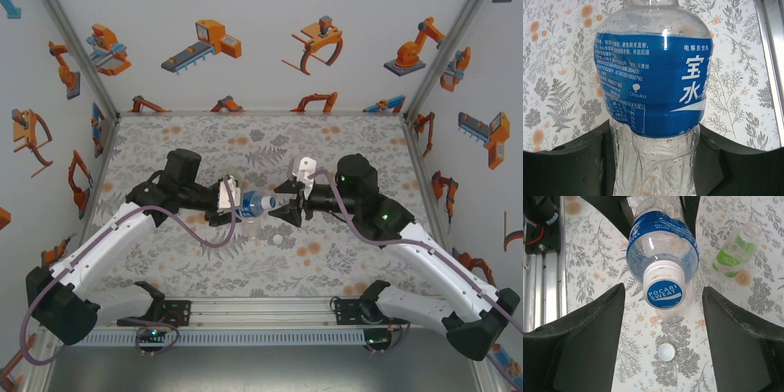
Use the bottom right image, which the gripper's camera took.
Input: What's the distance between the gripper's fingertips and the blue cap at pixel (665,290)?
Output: 3 mm
